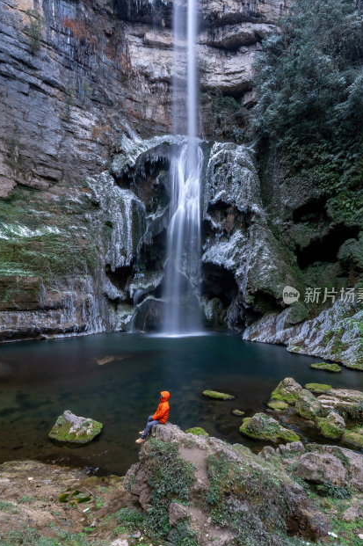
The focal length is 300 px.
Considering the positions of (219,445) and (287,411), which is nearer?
(219,445)

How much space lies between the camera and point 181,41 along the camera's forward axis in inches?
1229

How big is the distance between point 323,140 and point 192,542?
69.9 ft

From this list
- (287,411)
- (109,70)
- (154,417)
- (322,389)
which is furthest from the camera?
(109,70)

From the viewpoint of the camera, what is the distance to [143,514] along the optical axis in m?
3.28

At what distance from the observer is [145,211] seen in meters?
24.9

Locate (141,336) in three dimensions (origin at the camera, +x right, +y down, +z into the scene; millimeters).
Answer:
(-2728, 4378, 20345)

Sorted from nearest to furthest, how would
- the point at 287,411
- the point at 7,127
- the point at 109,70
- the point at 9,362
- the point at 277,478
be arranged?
the point at 277,478, the point at 287,411, the point at 9,362, the point at 7,127, the point at 109,70

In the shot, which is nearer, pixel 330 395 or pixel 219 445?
pixel 219 445

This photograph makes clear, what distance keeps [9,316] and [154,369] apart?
32.2 ft

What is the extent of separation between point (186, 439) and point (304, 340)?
12.2 metres

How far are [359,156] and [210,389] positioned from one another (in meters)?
15.6

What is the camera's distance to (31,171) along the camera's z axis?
21388mm

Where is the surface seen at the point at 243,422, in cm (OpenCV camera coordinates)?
(137, 333, 644)

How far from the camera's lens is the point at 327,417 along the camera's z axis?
6238mm

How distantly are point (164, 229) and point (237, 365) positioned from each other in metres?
15.5

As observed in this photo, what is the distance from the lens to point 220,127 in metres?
29.5

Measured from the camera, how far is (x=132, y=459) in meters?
5.05

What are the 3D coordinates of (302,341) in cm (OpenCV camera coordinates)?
(592, 339, 1441)

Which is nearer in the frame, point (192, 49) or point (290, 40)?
point (290, 40)

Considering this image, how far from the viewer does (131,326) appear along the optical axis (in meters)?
22.5

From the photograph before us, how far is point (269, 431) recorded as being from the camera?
5.70 m

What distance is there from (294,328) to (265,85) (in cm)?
1731
